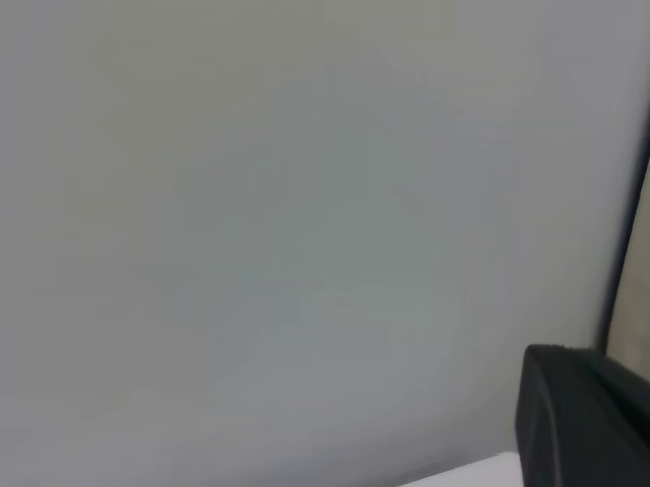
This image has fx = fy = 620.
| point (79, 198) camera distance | 51.8 cm |
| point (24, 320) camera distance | 54.7 cm |
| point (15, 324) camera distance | 54.7 cm |
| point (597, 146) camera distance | 78.0 cm |
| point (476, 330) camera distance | 83.0 cm |
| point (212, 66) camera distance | 51.6 cm |
